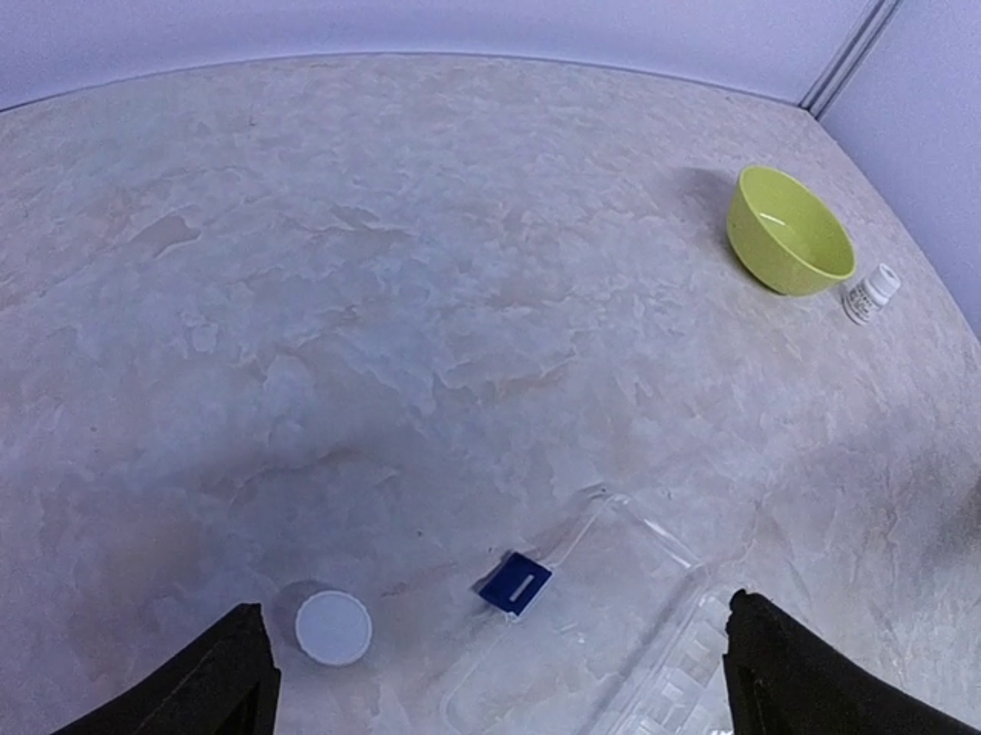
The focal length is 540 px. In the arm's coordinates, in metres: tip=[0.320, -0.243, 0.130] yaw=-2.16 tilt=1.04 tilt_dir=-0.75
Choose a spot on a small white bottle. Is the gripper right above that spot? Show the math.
Small white bottle: pixel (871, 294)
Spot straight below the gripper: (418, 655)
Gap right in the image ≈ 0.341 m
Gap up in the image ≈ 0.233 m
Image right, in the arm's axes = (cos(yaw), sin(yaw)) = (cos(-2.16), sin(-2.16)) = (-0.556, -0.831)
Image up, in the arm's axes = (-sin(yaw), cos(yaw)) = (0.831, -0.556)
Move = gap right · image right + gap up · image up = 0.341 · (-0.556, -0.831) + 0.233 · (0.831, -0.556) = (0.004, -0.413) m
Goal = tip + move = (0.320, -0.243) + (0.004, -0.413) = (0.324, -0.656) m
Distance to move = √(0.004² + (-0.413)²) = 0.413 m
Lined up (within 0.02 m)? 0.413 ≥ 0.02, so no
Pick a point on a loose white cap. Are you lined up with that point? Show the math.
Loose white cap: pixel (334, 628)
Spot straight below the gripper: (418, 655)
Gap right in the image ≈ -0.034 m
Gap up in the image ≈ 0.008 m
Image right, in the arm's axes = (cos(yaw), sin(yaw)) = (cos(-2.16), sin(-2.16)) = (-0.556, -0.831)
Image up, in the arm's axes = (-sin(yaw), cos(yaw)) = (0.831, -0.556)
Move = gap right · image right + gap up · image up = -0.034 · (-0.556, -0.831) + 0.008 · (0.831, -0.556) = (0.026, 0.024) m
Goal = tip + move = (0.320, -0.243) + (0.026, 0.024) = (0.346, -0.219) m
Distance to move = √(0.026² + 0.024²) = 0.035 m
Lined up (within 0.02 m)? 0.035 ≥ 0.02, so no
